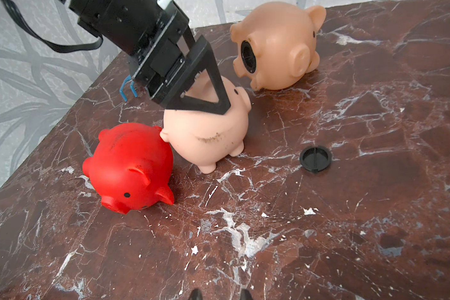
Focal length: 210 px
(1) A horizontal scan of the image sees the loose black plug at (315, 157) before the red piggy bank at (127, 168). At which edge, left or right, does the scan finish?
Solution: left
(2) Shifting the tan piggy bank at (277, 45) which way, right or left in the camera view, would widen the horizontal gap between it and the red piggy bank at (127, 168)?
Solution: right
